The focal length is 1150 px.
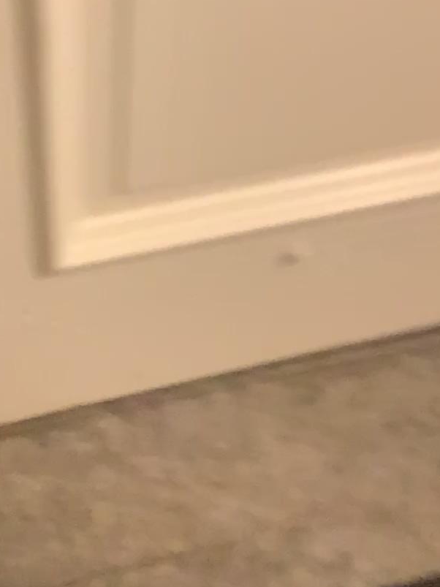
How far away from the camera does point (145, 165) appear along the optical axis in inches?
44.5

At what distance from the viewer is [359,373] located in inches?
60.1

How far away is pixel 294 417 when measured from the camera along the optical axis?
149 cm

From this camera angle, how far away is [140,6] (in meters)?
0.95

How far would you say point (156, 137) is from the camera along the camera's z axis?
1098 millimetres

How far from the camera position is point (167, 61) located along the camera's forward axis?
3.33ft

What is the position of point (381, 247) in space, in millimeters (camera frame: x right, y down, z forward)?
(192, -56, 1386)

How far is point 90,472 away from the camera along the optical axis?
1418 mm

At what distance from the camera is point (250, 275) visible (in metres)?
1.34

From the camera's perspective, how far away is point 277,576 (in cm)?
137
